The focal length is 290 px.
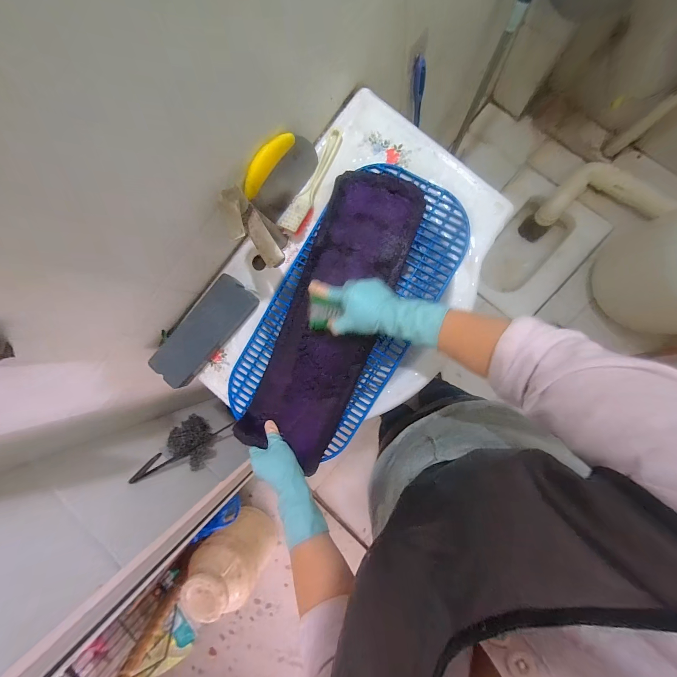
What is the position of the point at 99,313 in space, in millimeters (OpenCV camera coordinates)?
(-392, -41, 480)

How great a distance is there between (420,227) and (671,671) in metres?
0.516

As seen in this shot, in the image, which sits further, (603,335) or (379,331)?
(603,335)

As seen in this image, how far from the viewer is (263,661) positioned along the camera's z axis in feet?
4.713

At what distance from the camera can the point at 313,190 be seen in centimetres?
53.1

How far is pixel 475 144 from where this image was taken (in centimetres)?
134.2

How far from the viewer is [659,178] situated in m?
1.169

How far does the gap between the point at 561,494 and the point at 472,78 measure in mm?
1104

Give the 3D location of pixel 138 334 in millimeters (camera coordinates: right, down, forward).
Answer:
(-372, -7, 546)

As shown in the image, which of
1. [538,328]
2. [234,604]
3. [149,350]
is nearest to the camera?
[538,328]

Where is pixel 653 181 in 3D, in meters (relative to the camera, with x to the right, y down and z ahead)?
(1.261, -0.630, 1.174)

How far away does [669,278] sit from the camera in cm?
91.6

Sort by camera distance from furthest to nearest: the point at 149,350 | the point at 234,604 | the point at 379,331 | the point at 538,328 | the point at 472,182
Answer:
the point at 234,604, the point at 149,350, the point at 472,182, the point at 379,331, the point at 538,328

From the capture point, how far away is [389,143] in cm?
52.2

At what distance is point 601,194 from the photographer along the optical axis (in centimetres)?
117.9

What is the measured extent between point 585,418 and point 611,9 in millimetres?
1354

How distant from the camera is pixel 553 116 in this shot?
1182 millimetres

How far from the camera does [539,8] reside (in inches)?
37.68

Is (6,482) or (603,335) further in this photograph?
(603,335)

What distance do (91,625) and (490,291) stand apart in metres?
1.583

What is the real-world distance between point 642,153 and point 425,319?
1.498 m

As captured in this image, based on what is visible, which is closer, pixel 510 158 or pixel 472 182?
pixel 472 182

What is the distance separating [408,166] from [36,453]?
0.860 meters
